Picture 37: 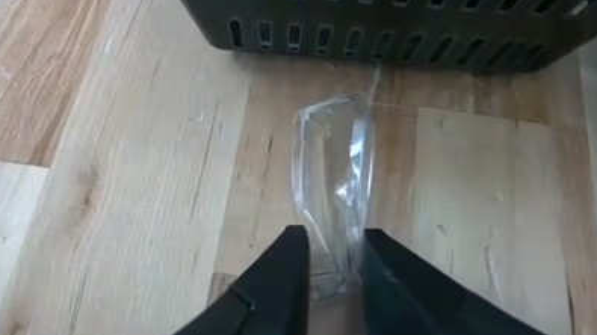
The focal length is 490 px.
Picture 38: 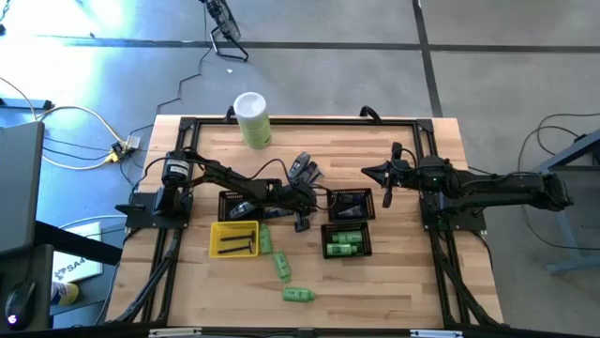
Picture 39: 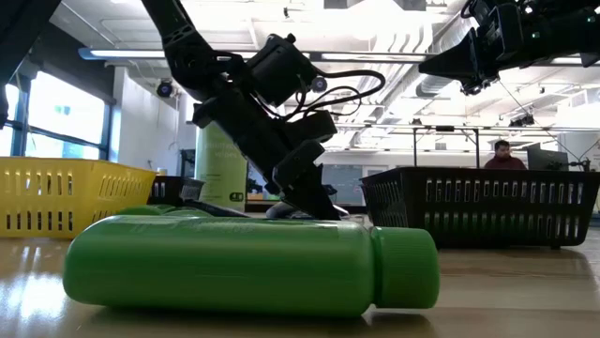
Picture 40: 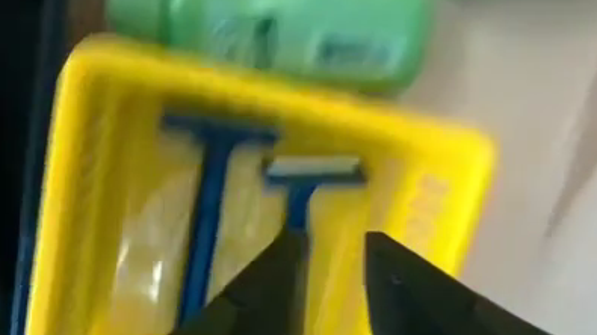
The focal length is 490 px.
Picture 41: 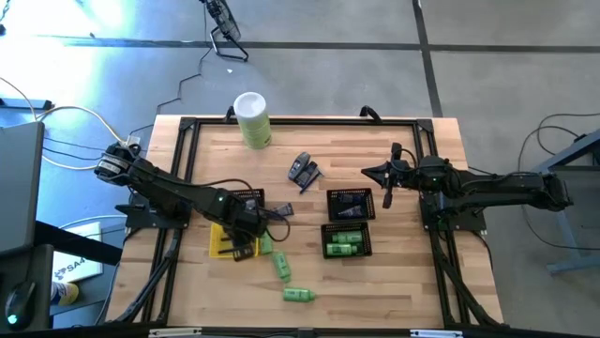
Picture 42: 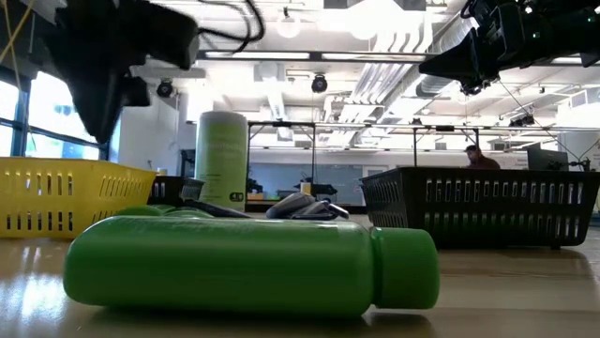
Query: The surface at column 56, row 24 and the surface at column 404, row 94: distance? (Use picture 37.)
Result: 9.5 cm
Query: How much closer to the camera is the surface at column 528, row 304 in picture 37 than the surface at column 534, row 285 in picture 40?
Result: 11.7 cm
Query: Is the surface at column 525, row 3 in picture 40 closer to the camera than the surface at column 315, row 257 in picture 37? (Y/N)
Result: N
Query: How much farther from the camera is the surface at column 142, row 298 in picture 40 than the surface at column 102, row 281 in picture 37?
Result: 7.9 cm
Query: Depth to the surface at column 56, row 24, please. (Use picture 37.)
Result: 13.2 cm
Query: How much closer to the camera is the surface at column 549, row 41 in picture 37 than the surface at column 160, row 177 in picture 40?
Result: 6.5 cm
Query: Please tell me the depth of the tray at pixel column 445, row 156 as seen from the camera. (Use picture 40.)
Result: 14.5 cm
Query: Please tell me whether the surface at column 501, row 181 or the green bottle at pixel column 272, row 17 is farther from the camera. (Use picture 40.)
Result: the surface at column 501, row 181
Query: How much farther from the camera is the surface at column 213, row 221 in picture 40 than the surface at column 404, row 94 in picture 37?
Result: 4.9 cm
